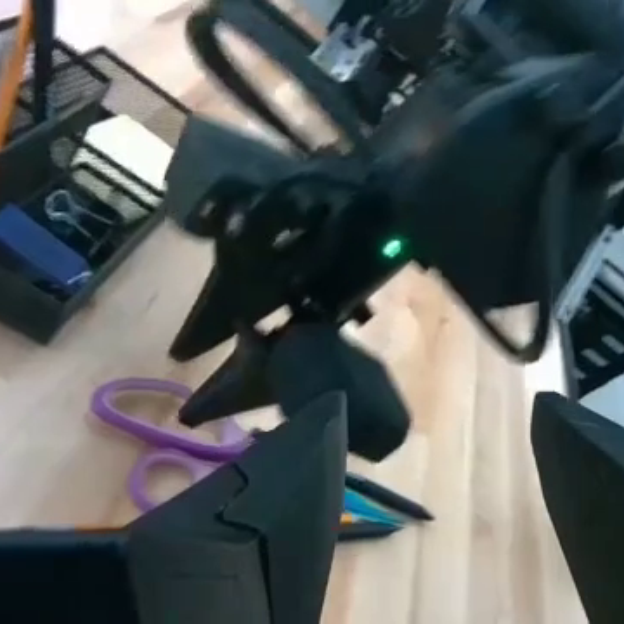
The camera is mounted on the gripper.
Along where the gripper points, the separation between its tips and the upright orange pencil at (x=2, y=106) is 7.7 inches.
The horizontal and vertical correction to target the upright orange pencil at (x=2, y=106) is 8.0 inches left and 2.4 inches up.
